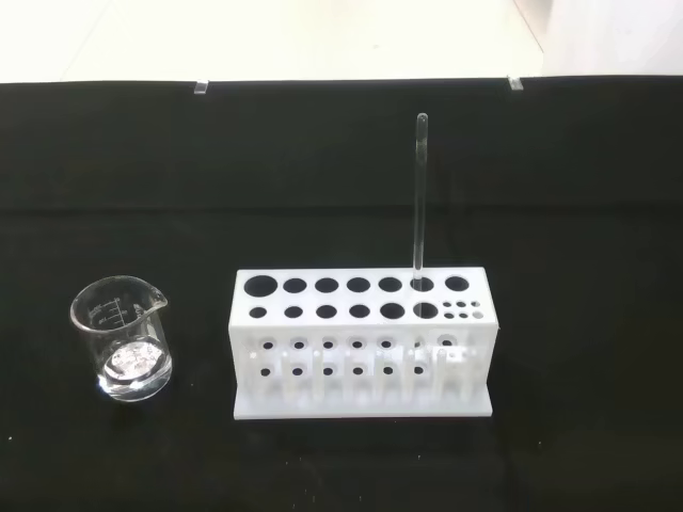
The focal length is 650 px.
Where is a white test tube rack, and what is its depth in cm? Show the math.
Location: (363, 341)
Opposite edges: (230, 344), (495, 341)
Span in pixels = √((495 − 230)² + (344 − 341)²) = 265 px
Actual span ≈ 22.9 cm
Distance = focal length × actual span ÷ span in pixels = 650 × 22.9 ÷ 265 = 56.2 cm
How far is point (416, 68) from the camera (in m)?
2.497
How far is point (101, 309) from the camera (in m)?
0.577
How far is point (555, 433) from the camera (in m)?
0.572
